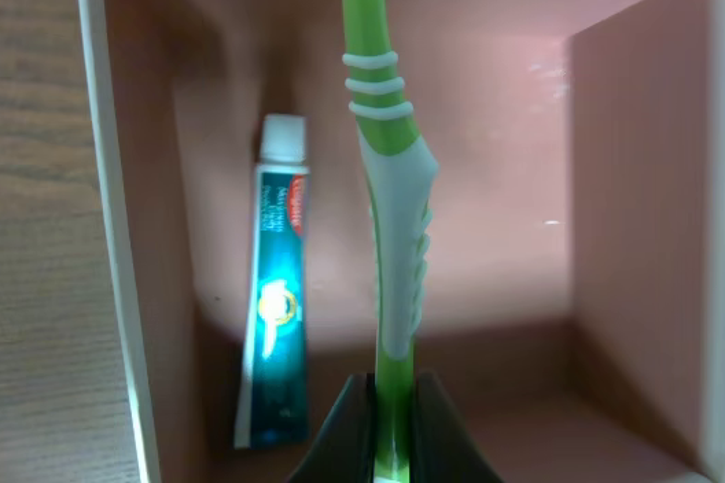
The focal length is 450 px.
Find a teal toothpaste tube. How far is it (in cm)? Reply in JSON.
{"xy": [272, 402], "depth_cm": 19.7}
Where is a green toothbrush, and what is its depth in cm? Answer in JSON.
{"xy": [400, 162], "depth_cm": 7.4}
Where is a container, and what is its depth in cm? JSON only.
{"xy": [587, 91], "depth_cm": 20.8}
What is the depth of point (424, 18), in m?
0.20
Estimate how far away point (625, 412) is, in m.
0.20
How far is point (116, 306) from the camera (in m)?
0.19
